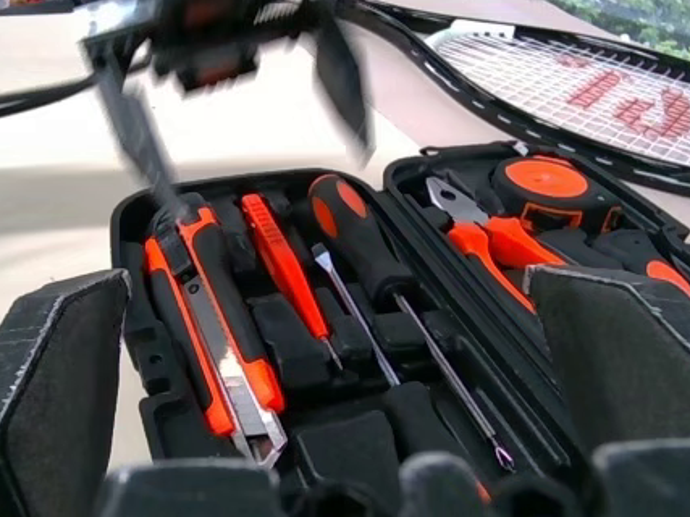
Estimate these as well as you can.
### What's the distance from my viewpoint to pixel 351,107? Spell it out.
Three hundred two millimetres.

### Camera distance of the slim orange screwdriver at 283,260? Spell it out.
Two hundred eighty-four millimetres.

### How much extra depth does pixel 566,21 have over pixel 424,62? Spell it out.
One hundred seventy-four millimetres.

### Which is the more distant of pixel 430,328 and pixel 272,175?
Pixel 272,175.

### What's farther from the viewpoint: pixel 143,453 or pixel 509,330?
Pixel 509,330.

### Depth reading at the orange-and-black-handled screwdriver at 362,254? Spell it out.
Three hundred one millimetres.

